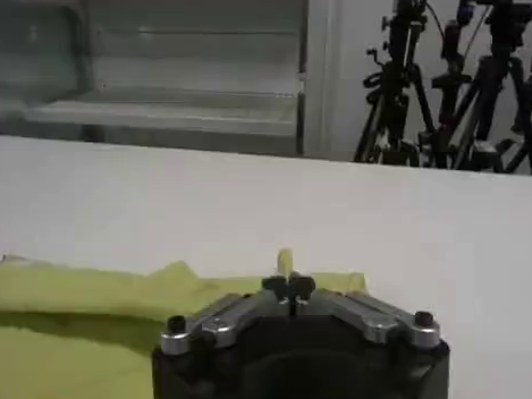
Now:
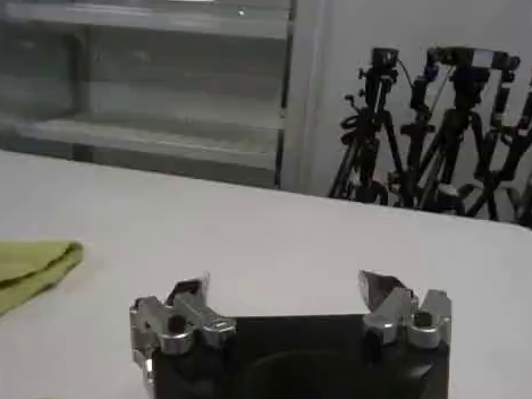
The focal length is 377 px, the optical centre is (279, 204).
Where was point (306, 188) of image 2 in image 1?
[329, 155]
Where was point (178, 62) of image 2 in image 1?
[183, 29]
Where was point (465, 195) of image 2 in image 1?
[503, 151]
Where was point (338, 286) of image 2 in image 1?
[397, 269]
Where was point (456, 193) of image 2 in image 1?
[494, 149]
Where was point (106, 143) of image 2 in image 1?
[115, 121]
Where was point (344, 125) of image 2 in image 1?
[367, 83]
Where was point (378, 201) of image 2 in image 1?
[408, 164]
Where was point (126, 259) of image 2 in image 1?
[146, 251]
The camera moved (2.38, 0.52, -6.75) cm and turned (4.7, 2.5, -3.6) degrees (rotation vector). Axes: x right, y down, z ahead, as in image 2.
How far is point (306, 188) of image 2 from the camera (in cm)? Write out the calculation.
Same point in image 1: (329, 155)
Lens distortion: small
With the camera's turn undone = (329, 155) rotated by (-4.7, -2.5, 3.6) degrees = (314, 189)
Shift in x = 314 - 306 = 8 px, too small to triangulate
Depth ≈ 164.7 cm
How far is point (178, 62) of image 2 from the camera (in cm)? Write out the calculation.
Same point in image 1: (183, 29)
Lens distortion: small
With the camera's turn undone = (183, 29) rotated by (-4.7, -2.5, 3.6) degrees = (179, 58)
Shift in y = 58 - 62 = -4 px, too small to triangulate
Depth ≈ 143.5 cm
